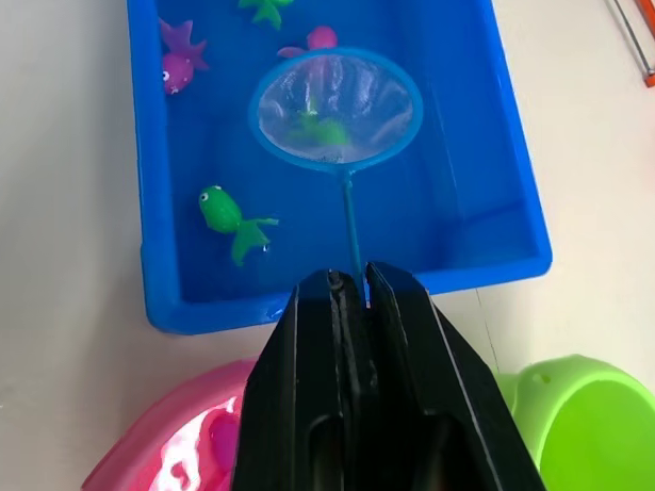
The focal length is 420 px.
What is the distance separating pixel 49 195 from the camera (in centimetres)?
19.8

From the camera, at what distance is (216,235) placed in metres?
0.21

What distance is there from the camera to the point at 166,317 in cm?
17.3

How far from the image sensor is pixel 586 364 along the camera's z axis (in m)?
0.20

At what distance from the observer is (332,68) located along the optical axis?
0.599ft

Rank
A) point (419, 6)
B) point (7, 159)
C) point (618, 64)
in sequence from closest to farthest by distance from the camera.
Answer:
point (7, 159) → point (419, 6) → point (618, 64)

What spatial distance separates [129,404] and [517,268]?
210 millimetres

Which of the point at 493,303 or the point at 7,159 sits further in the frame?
the point at 493,303

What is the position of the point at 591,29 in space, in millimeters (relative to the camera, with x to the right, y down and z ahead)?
(278, -228, 430)

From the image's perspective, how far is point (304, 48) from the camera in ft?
0.82

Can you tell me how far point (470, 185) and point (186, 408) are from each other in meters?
0.21

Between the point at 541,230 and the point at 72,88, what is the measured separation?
0.26 metres

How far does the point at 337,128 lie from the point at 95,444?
18.3 centimetres

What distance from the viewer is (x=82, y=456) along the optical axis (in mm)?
187

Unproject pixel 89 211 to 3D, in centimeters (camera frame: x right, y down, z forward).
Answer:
(-11.7, -1.7, 20.3)

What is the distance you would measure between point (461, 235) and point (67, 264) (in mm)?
225

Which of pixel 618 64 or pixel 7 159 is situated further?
pixel 618 64

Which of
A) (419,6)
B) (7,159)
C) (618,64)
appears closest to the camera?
(7,159)

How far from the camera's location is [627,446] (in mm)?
231

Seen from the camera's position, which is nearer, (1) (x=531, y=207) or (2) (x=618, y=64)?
(1) (x=531, y=207)

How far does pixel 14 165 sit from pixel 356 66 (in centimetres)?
16.7

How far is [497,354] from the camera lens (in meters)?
0.29

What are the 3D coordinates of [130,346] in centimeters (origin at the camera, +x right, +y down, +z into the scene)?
(-9.6, 4.9, 20.1)
